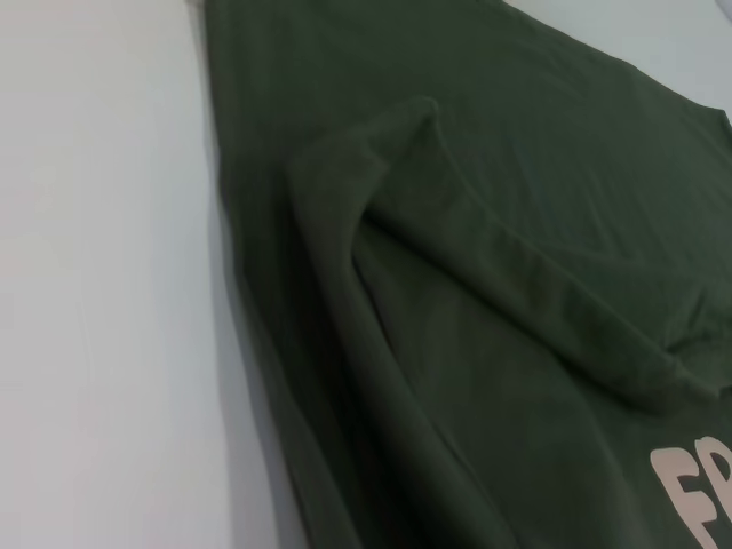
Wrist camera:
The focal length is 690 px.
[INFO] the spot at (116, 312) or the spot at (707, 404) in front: spot at (116, 312)
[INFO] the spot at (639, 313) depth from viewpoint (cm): 34.0
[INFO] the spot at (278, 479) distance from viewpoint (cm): 19.2
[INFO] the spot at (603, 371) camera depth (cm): 29.7
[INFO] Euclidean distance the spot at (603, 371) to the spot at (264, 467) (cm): 16.7
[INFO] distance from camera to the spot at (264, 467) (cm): 19.2
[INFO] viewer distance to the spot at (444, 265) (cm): 27.7
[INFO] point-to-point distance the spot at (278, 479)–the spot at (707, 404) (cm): 23.2
